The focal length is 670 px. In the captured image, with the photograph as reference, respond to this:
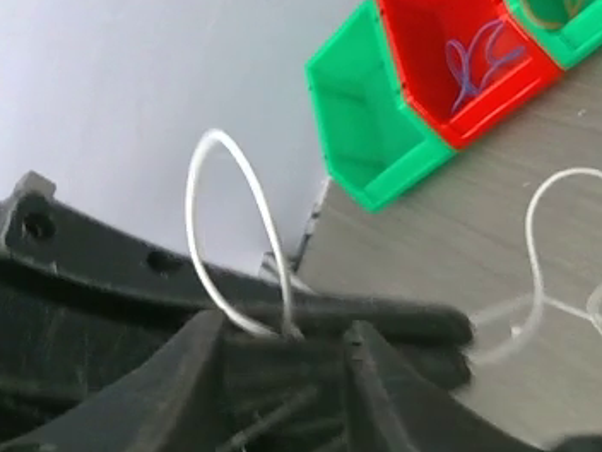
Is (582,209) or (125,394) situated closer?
(125,394)

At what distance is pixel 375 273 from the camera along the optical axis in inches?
28.62

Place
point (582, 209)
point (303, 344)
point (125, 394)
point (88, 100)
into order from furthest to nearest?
1. point (88, 100)
2. point (582, 209)
3. point (303, 344)
4. point (125, 394)

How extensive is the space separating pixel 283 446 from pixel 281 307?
0.05m

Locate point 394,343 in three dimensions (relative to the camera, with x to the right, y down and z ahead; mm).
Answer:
(24, 30, 170)

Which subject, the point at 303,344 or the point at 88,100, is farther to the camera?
the point at 88,100

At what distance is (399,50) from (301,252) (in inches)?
13.21

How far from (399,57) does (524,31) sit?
13.0 cm

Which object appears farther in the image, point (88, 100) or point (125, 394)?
point (88, 100)

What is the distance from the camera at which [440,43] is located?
2.183ft

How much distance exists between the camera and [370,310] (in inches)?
6.75

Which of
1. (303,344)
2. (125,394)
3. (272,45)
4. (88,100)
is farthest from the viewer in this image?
(272,45)

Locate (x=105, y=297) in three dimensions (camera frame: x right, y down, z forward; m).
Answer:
(-0.050, 0.018, 0.169)

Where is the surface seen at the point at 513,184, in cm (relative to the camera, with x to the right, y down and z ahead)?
(18.7, -3.7, 59.4)

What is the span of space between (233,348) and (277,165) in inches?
27.74

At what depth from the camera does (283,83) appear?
821mm

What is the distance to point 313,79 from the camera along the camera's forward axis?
2.408 feet

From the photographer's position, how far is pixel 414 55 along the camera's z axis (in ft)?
2.09

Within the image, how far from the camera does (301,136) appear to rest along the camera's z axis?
864 mm

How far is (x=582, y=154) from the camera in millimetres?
542

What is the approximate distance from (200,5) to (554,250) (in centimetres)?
45.0

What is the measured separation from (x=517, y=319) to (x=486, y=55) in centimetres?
24.7

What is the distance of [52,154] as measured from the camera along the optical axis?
715mm
